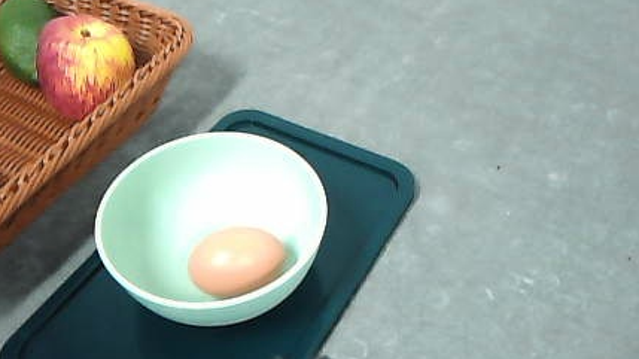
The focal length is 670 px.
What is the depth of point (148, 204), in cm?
42.8
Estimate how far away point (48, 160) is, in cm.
42.4
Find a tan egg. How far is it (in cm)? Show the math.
Pixel: (234, 259)
Endpoints: (191, 275), (282, 245)
Span in pixels = sqrt((282 - 191)^2 + (275 - 245)^2) = 96 px
Physical span ≈ 5.7 cm
Distance from the camera = focal length * physical span / span in pixels = 670 * 5.7 / 96 = 39.8 cm
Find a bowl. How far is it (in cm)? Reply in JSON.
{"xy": [204, 183], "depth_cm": 44.2}
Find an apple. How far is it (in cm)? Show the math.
Pixel: (85, 57)
Endpoints: (42, 91), (114, 26)
Span in pixels = sqrt((114 - 42)^2 + (91 - 26)^2) = 97 px
Physical span ≈ 7.0 cm
Distance from the camera = focal length * physical span / span in pixels = 670 * 7.0 / 97 = 48.4 cm
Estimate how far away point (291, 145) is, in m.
0.509
